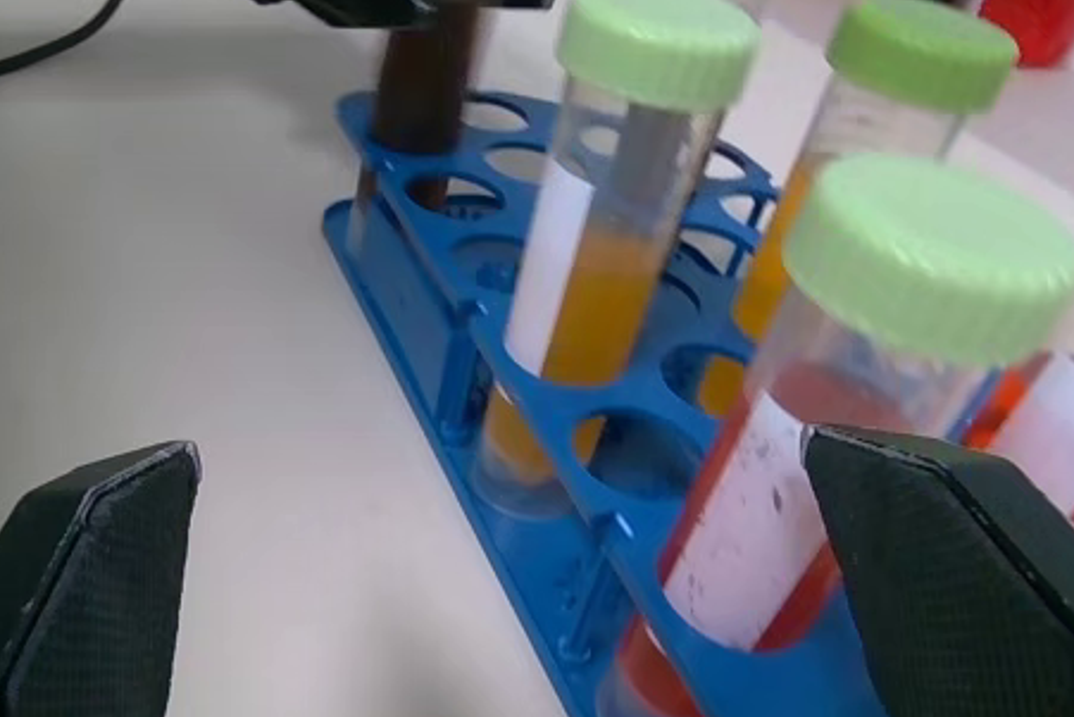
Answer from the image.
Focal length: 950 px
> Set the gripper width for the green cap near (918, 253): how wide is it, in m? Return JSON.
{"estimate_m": 0.03}
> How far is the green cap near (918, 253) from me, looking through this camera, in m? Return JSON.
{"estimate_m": 0.11}
